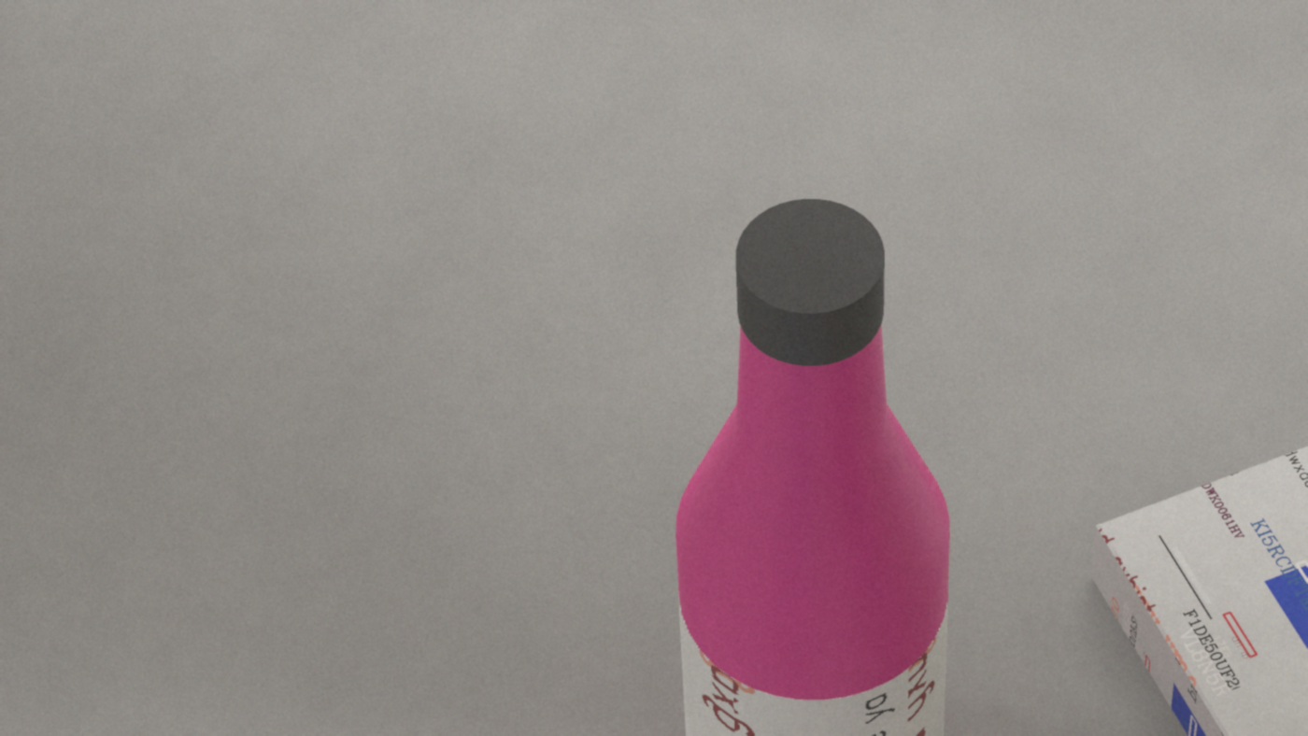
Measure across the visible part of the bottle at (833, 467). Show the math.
Physical size: about 4.9 cm
Edges: (698, 467), (927, 467)
Size in pixels = 927 - 698 = 229 px
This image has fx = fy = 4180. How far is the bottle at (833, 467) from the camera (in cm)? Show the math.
Distance = focal length * physical size / size in pixels = 4180 * 4.9 / 229 = 89.4 cm
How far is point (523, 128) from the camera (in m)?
1.172
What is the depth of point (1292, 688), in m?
1.019
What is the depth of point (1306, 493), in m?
1.055
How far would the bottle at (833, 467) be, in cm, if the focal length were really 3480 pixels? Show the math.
Distance = focal length * physical size / size in pixels = 3480 * 4.9 / 229 = 74.5 cm
